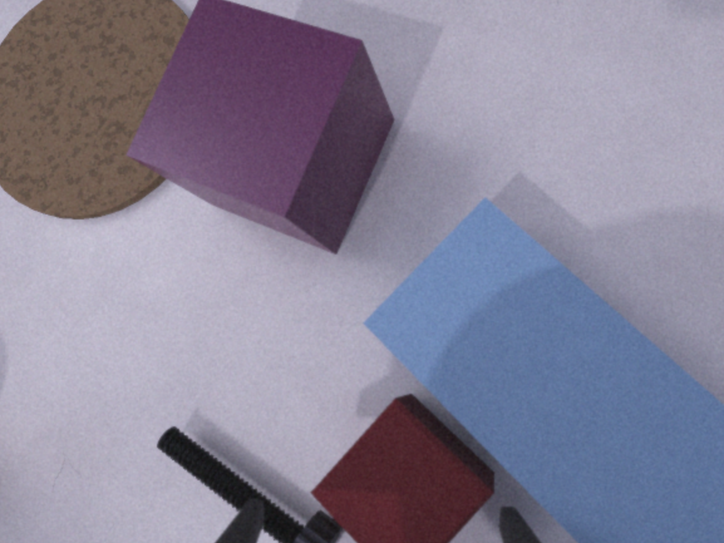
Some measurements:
Estimate the distance that separates the coaster at column 78, row 97 and the bolt at column 239, row 492. Use cm. A rough figure will do. Number only. Answer: 15
Estimate the distance that separates the block at column 405, row 487 and the cube at column 267, row 121. Use cm. A rough figure will do. Number only. Answer: 9
Estimate the distance that separates point column 383, row 172 and point column 232, row 53. Use cm. A rough figure will do. Number only. Answer: 6
